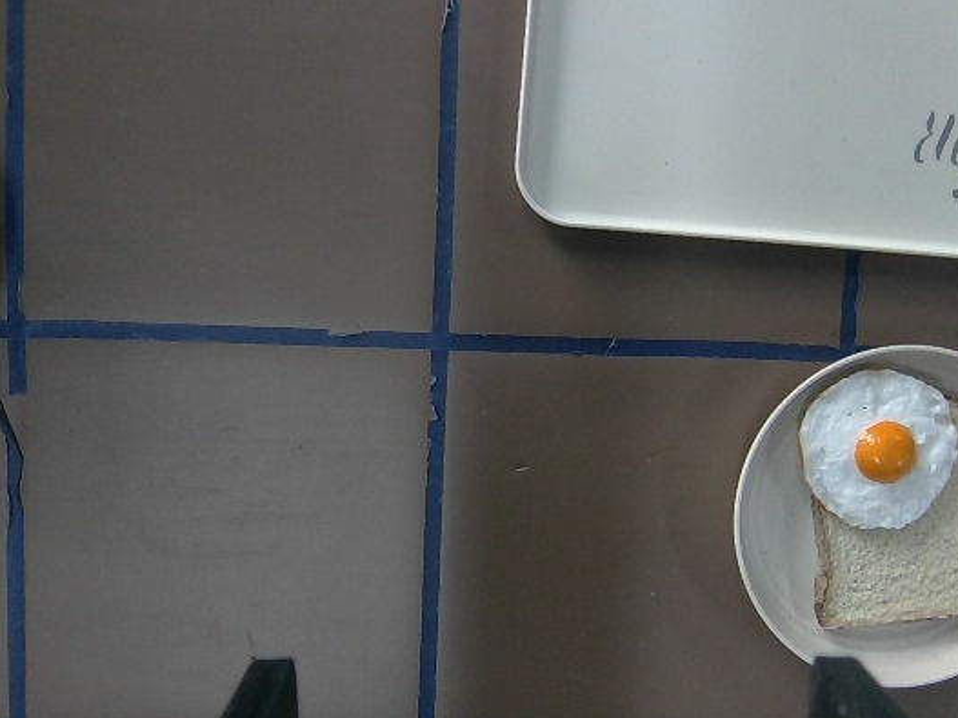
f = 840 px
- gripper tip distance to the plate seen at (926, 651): 44 cm
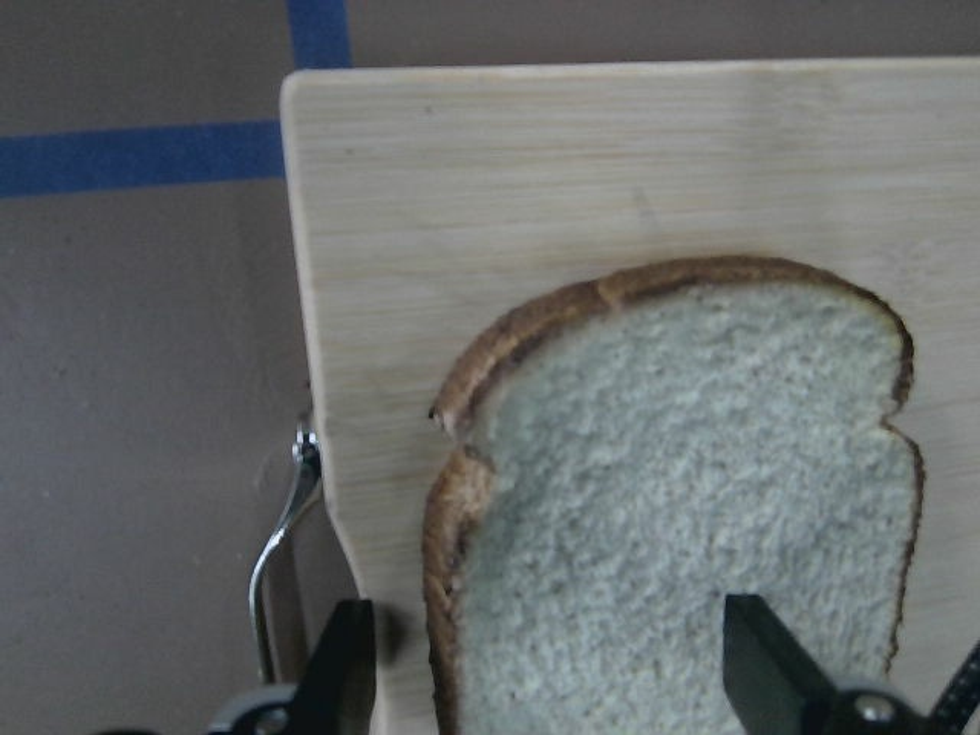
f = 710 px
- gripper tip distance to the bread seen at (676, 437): 6 cm
